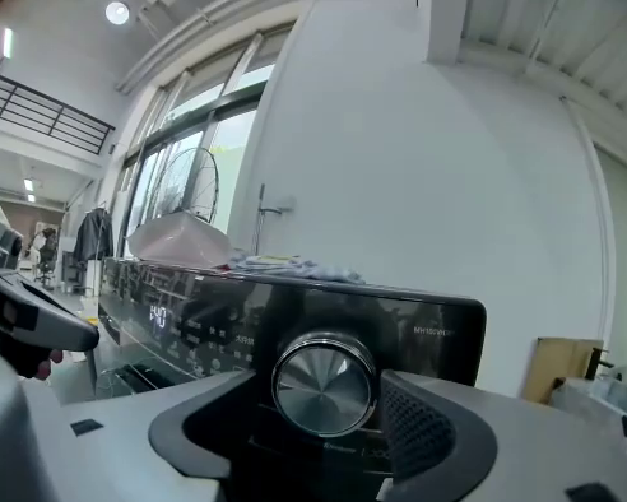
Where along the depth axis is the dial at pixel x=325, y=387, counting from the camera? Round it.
About 4 inches

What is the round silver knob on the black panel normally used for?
It is normally turned to select a setting on the appliance.

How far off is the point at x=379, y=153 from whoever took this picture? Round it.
About 36 inches

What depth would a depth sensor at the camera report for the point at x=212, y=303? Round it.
About 6 inches

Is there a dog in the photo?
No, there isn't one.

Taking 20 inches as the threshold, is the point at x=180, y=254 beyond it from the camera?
Nope

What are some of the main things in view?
In view are a black appliance panel with a silver knob, gripper jaws, some folded fabric, tall windows, a white wall and a dark garment hanging in the background.

